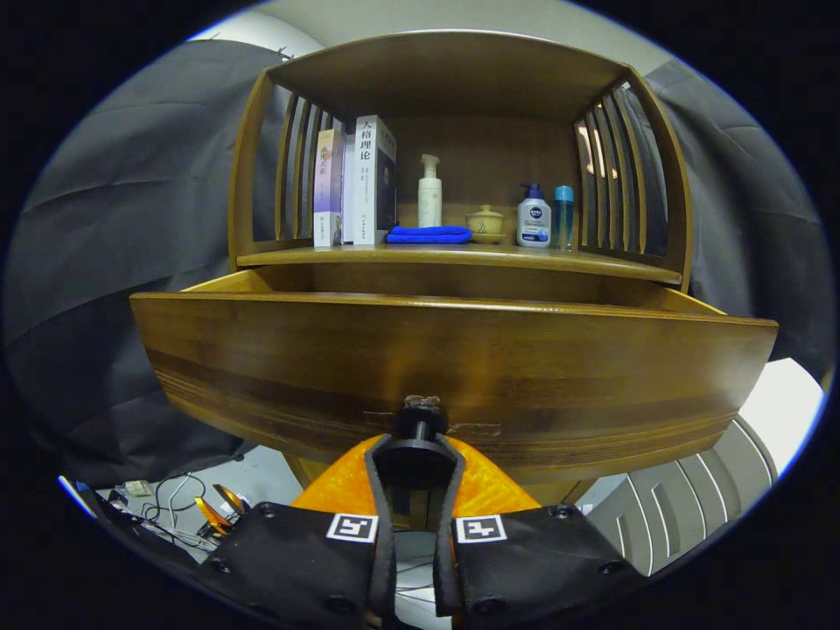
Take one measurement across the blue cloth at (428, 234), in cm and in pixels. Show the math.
Physical size ≈ 13.1 cm
Edges: (388, 234), (471, 234)
Size in the image = 471 - 388 = 83 px
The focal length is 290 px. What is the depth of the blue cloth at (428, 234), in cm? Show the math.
Distance from the camera = focal length * physical size / size in the image = 290 * 13.1 / 83 = 45.8 cm
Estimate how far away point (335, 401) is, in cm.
15.2
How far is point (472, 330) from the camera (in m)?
0.126
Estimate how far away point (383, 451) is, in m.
0.109
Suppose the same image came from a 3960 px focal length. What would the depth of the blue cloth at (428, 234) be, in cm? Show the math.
Distance from the camera = focal length * physical size / size in the image = 3960 * 13.1 / 83 = 625.0 cm
